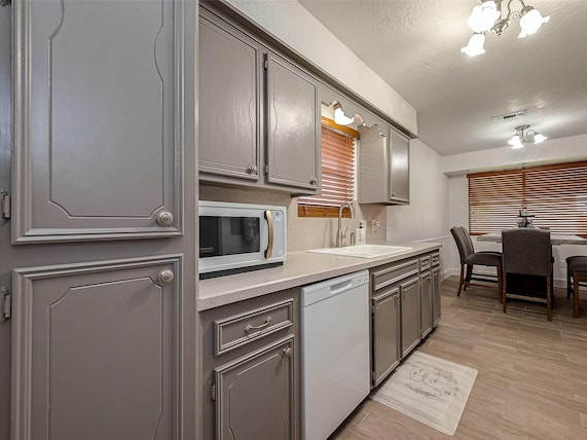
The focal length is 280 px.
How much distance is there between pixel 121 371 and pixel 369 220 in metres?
2.69

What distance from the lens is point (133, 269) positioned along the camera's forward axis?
807 millimetres

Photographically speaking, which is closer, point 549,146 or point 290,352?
point 290,352

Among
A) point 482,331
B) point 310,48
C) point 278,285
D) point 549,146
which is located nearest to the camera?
point 278,285

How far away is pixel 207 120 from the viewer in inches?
50.3

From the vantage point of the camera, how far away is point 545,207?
15.2 ft

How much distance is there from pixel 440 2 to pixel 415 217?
3051mm

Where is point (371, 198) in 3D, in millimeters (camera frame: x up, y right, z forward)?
(213, 795, 2829)

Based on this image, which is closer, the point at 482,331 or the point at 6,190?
the point at 6,190

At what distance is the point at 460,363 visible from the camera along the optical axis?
2.24 metres

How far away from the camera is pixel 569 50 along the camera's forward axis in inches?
80.9

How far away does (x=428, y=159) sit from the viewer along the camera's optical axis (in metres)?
4.78

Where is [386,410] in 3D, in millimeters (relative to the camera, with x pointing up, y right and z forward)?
(-1168, 570, 1713)

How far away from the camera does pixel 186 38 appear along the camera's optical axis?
2.97 ft

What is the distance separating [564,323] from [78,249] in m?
4.32

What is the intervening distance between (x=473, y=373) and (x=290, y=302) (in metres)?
1.79

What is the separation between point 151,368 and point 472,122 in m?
4.26

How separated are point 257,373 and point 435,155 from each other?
203 inches

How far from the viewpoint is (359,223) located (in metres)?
2.92

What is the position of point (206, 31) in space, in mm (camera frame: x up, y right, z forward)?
(848, -389, 1292)

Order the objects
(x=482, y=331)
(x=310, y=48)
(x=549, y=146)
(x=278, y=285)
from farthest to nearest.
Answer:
(x=549, y=146) → (x=482, y=331) → (x=310, y=48) → (x=278, y=285)

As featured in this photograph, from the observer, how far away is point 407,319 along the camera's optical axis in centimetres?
219

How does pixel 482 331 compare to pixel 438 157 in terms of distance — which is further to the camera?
pixel 438 157
